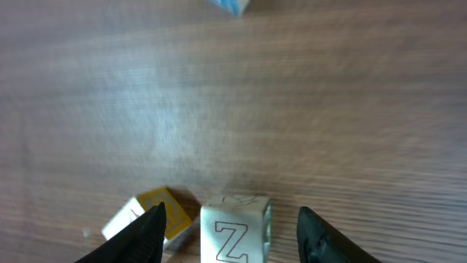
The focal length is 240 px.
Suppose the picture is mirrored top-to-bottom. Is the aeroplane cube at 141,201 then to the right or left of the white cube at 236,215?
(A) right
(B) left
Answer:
(B)
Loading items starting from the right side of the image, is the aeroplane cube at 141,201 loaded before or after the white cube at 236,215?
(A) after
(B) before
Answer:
(A)
